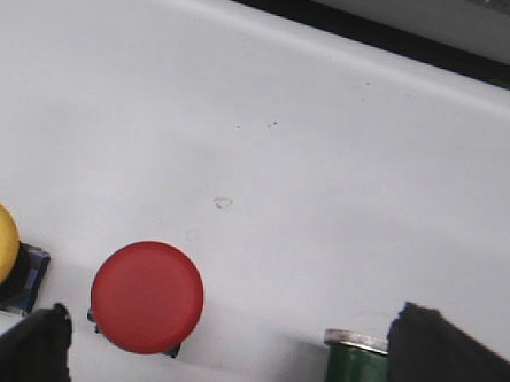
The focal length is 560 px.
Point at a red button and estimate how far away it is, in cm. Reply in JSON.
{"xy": [148, 287], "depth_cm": 19.3}
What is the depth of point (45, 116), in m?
0.282
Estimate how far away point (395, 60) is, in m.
0.327
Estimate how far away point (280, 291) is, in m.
0.276
